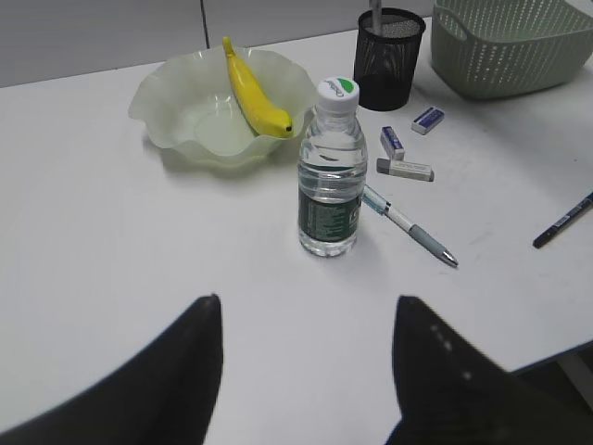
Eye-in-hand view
I'm trying to figure out the layout here. Is the bottle on the left or the right of the blue-and-white eraser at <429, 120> in the photo?
Answer: Left.
To place the bottle at the basket at <497, 48>, which direction across the image would it travel, left or right?
Answer: Right.
If the robot picked up the basket at <497, 48> and carried it to the bottle, would that object end up farther from the camera or closer to it than where it started?
Answer: Closer.
Is the bottle too wide for the jaws at an opening of 4 inches?
Answer: Nope.
